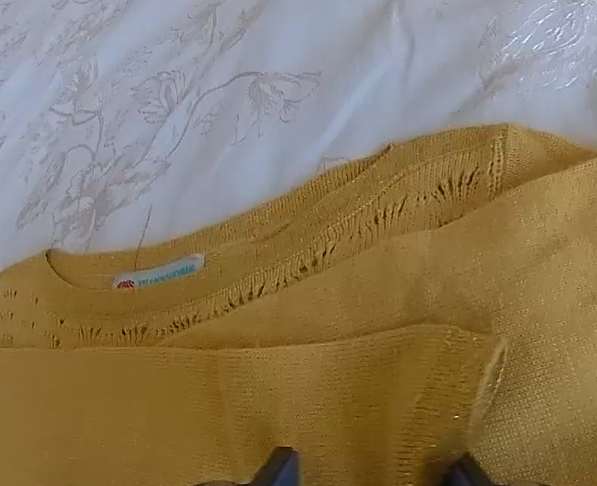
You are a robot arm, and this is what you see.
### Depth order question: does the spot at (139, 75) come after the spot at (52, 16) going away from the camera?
no

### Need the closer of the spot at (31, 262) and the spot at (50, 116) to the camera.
spot at (31, 262)

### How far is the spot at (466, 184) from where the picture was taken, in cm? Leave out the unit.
17.4

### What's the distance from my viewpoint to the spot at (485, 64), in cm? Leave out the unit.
20.1

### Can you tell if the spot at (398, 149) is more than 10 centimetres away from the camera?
yes

